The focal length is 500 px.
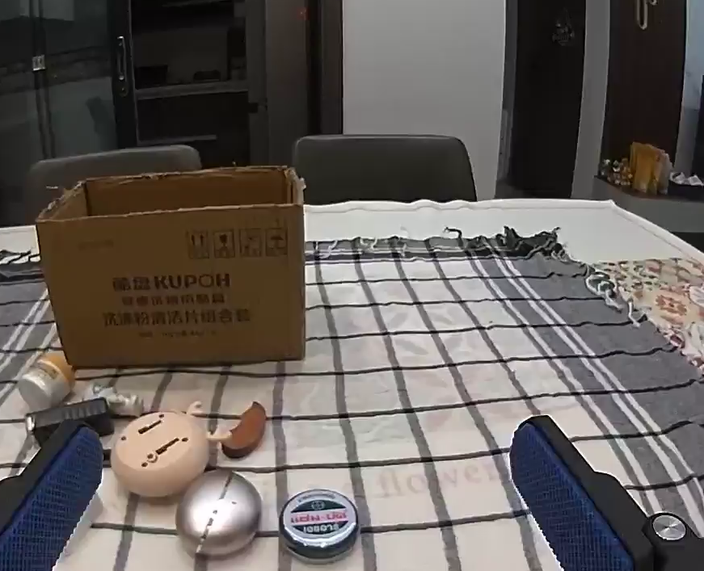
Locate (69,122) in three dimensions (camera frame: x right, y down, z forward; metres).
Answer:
(-1.022, -0.601, 1.538)

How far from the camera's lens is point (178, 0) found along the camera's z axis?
3091 mm

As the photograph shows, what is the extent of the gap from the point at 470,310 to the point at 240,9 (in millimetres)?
3543

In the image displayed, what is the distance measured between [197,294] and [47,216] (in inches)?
6.15

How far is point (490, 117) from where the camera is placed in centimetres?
170.5

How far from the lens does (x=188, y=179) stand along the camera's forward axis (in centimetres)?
49.7

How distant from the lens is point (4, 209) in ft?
5.330

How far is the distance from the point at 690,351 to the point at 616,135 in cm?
263.5

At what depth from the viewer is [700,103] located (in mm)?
2502

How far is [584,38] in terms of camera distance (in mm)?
2644

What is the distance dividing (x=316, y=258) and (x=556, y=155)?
120.50 inches

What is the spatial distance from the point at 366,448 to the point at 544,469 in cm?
28.0

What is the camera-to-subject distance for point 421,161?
0.964 m

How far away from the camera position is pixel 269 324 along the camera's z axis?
428 millimetres

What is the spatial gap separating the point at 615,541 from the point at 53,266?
0.427 m

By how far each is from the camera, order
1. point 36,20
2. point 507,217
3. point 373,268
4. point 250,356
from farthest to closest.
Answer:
point 36,20 > point 507,217 > point 373,268 > point 250,356

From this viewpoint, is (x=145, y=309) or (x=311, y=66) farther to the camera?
(x=311, y=66)

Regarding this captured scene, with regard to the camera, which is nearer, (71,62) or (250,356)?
(250,356)

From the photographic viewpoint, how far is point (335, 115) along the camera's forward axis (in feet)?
5.279

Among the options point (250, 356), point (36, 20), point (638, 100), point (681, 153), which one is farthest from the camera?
point (681, 153)

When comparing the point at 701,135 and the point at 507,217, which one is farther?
the point at 701,135

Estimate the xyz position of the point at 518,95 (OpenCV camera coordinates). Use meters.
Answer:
(1.353, -1.497, 3.624)

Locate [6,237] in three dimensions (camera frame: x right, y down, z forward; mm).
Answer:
(-622, -88, 744)
